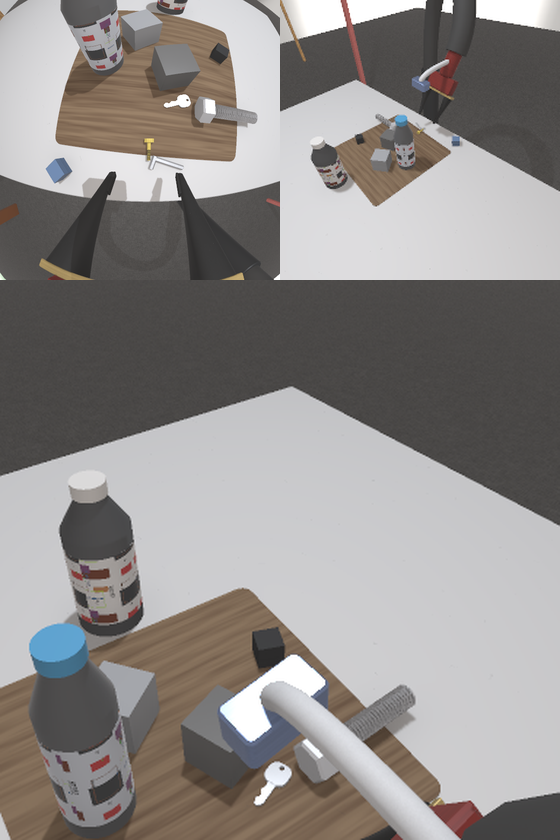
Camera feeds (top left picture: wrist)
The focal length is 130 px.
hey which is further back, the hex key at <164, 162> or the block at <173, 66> hex key
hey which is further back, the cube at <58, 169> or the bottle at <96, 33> cube
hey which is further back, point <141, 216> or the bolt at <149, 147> point <141, 216>
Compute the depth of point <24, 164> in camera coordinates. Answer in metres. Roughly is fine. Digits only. 0.17
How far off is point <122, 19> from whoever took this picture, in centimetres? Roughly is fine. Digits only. 14
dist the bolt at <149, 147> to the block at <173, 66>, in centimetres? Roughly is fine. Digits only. 10
